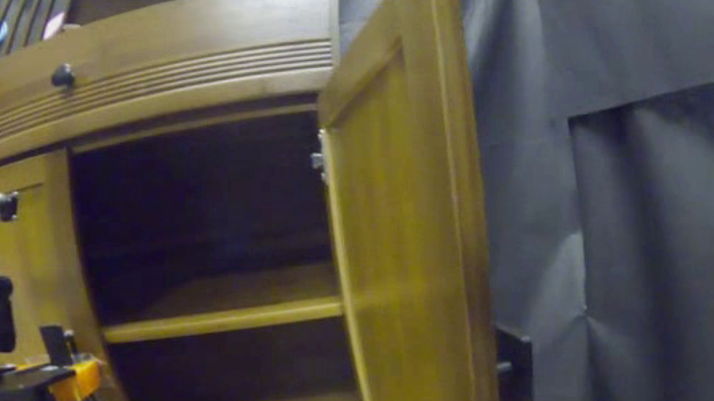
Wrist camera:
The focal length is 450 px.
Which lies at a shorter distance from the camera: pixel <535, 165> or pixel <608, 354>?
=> pixel <608, 354>
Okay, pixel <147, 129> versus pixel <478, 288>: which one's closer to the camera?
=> pixel <478, 288>
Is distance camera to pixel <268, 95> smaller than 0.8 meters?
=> yep
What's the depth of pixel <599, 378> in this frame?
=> approx. 0.94 meters
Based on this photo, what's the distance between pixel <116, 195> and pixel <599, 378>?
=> approx. 1.22 meters
